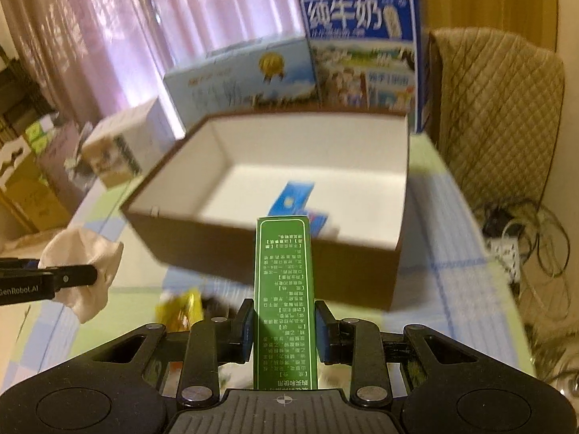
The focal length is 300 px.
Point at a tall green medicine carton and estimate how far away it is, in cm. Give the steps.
Pixel: (285, 299)
Endpoints: (254, 302), (314, 302)
Size in pixels = 314 - 254 = 60 px
True size ≈ 2.6 cm
Depth = focal length × true size / size in pixels = 300 × 2.6 / 60 = 13.0 cm
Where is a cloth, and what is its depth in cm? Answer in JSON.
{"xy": [106, 260], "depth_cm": 24.0}
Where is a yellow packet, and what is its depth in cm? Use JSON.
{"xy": [181, 311], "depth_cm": 31.5}
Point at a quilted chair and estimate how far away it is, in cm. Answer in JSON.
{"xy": [500, 119], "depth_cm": 54.0}
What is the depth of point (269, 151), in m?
0.51
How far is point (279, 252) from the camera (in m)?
0.14
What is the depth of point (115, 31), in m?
1.09
